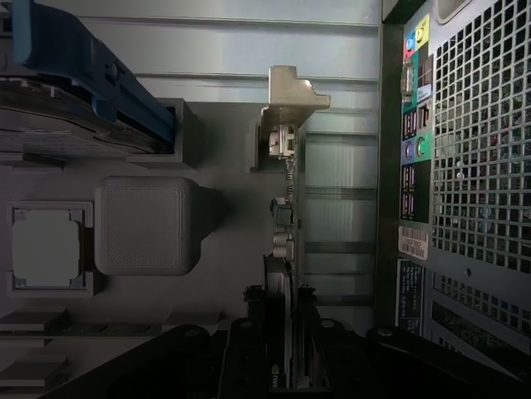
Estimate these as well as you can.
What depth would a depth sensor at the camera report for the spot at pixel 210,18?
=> roughly 9.2 in
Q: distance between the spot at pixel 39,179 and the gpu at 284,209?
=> roughly 7.5 in
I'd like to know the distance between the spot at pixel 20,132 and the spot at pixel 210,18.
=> roughly 6.2 in
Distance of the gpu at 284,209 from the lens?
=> roughly 6.0 in
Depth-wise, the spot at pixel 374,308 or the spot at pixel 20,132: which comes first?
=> the spot at pixel 20,132
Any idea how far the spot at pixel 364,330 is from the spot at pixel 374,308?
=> roughly 0.9 in
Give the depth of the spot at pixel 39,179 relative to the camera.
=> roughly 9.2 in
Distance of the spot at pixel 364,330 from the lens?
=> roughly 9.6 in
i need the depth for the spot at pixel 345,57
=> roughly 9.3 in
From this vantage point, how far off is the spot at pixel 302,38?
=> roughly 9.3 in
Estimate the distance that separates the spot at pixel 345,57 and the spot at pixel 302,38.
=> roughly 1.4 in
